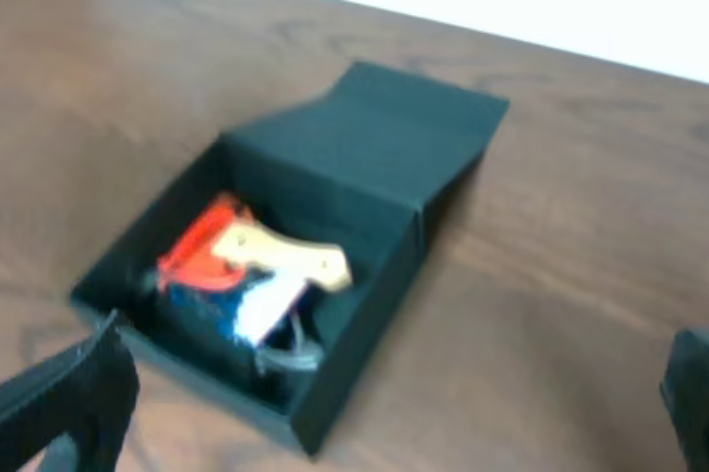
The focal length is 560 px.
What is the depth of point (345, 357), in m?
0.382
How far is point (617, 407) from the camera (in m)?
0.400
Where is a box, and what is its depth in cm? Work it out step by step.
Position in the image: (344, 167)
Opposite edges: (197, 159), (410, 281)
Size in pixels = √((410 - 197)² + (281 - 159)²) = 245 px
Physical size ≈ 21.4 cm
Depth = focal length × physical size / size in pixels = 560 × 21.4 / 245 = 48.9 cm
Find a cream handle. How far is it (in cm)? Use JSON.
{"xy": [249, 244], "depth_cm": 44.3}
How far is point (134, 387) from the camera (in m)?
0.096
